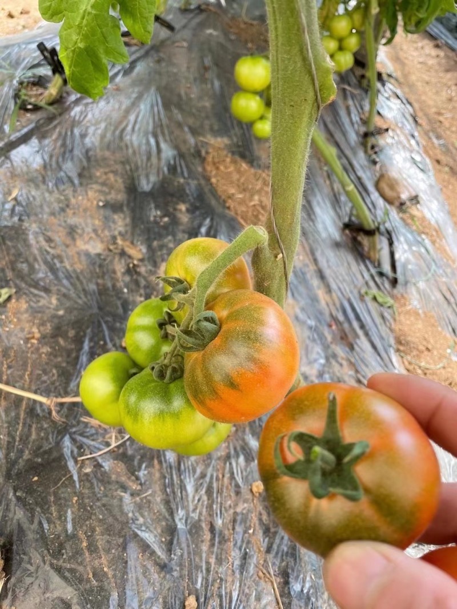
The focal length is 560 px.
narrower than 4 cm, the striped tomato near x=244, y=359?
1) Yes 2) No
2
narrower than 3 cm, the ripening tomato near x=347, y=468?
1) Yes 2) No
2
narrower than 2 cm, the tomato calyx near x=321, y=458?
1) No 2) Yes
1
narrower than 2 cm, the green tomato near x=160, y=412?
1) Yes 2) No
2
